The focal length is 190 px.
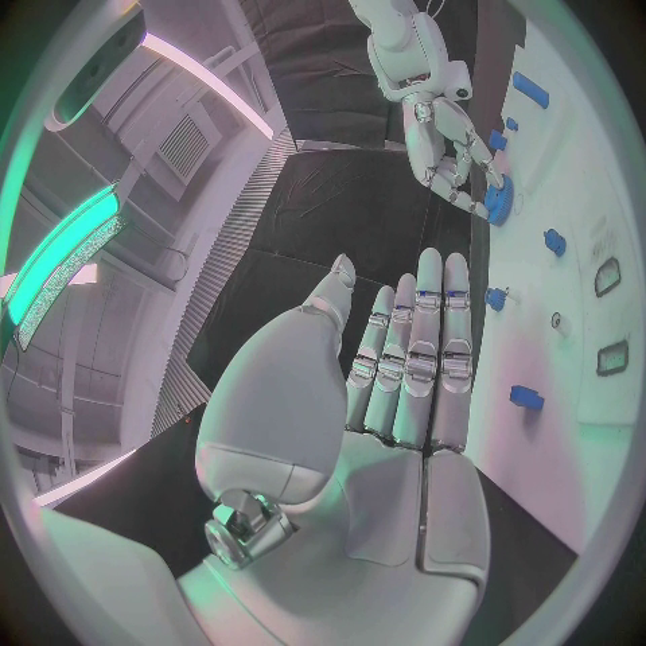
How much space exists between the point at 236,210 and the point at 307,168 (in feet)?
2.649

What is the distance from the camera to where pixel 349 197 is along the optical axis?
3.274 feet

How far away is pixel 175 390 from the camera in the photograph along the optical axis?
1311mm

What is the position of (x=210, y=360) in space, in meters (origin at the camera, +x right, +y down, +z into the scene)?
(-0.805, 0.199, 1.122)

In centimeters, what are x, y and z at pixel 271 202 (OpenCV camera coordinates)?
(-44.9, -80.6, 134.1)

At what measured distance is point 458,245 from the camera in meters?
0.618

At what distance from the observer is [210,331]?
1.202m

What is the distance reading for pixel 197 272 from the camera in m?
1.531

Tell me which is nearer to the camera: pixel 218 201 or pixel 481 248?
pixel 481 248

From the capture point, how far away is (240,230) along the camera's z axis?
142.5 centimetres

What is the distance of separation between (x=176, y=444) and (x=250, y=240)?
4.119 ft

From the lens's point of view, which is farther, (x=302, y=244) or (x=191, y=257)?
(x=191, y=257)

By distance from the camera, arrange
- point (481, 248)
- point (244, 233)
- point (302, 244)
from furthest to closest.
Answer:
point (244, 233) > point (302, 244) > point (481, 248)

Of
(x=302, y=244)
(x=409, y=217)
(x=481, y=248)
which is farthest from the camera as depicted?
(x=302, y=244)

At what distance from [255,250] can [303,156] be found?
831mm

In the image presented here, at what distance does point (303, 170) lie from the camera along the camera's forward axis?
1.288 metres

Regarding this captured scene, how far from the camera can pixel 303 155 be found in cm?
135.9

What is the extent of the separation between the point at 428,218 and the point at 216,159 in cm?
239.5

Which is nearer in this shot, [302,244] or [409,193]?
[409,193]

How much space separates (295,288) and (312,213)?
17.21 inches

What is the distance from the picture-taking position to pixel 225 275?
134.1 centimetres

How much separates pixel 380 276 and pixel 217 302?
3.886 ft

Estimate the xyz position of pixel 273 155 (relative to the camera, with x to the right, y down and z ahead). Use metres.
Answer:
(-0.563, -1.474, 1.619)
